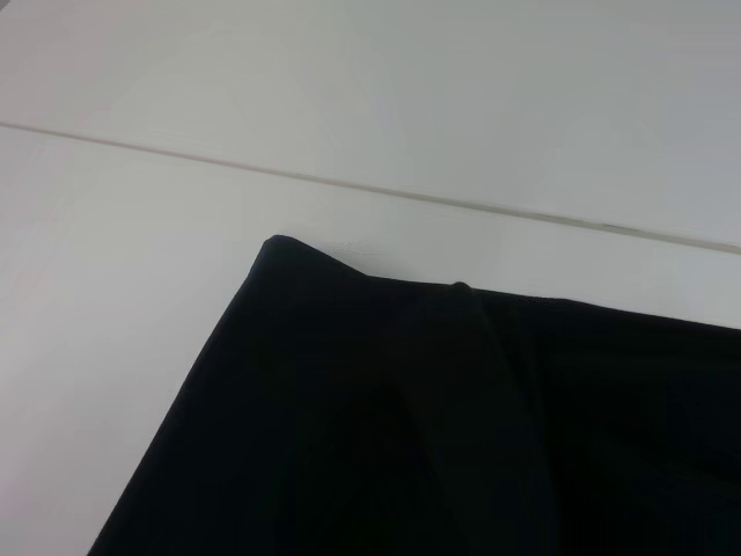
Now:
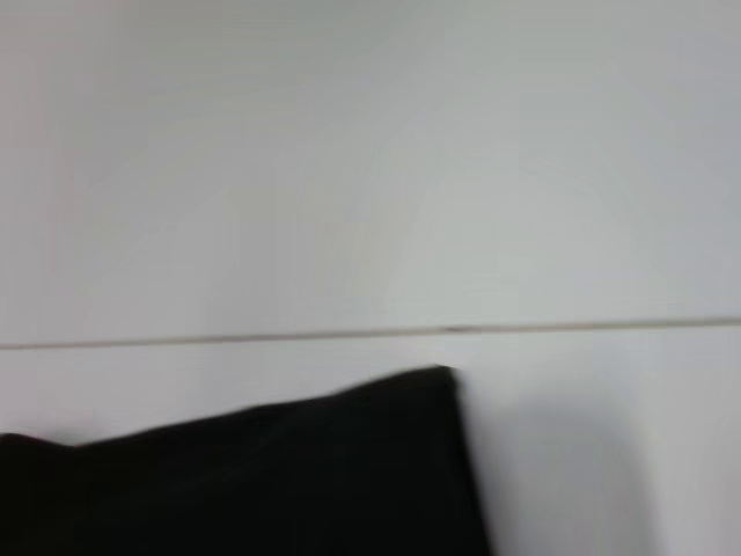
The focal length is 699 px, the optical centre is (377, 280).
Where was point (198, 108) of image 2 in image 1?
out of view
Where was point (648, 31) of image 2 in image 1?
out of view
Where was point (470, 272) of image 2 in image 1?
out of view
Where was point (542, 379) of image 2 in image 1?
out of view
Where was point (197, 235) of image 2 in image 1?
[524, 92]
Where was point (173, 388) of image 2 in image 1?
[491, 256]
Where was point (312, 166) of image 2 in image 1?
[678, 35]
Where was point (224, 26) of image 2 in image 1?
out of view
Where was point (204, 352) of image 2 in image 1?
[530, 225]
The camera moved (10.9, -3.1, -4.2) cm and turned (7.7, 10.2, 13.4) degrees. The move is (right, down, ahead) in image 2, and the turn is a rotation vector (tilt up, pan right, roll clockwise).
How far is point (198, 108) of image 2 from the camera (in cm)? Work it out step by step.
Same point in image 1: out of view, so can't triangulate
Estimated depth ≈ 55.8 cm
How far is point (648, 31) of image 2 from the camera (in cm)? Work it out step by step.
Same point in image 1: out of view, so can't triangulate
Estimated depth ≈ 46.3 cm
